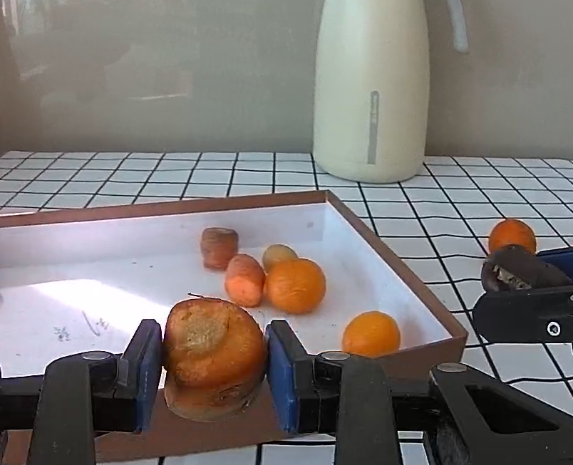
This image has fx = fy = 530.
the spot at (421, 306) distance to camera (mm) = 301
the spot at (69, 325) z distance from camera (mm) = 321
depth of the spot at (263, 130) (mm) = 690
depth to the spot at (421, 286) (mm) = 313
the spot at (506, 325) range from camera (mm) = 179
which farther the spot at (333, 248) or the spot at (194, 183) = spot at (194, 183)
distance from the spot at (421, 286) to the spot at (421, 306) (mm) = 16
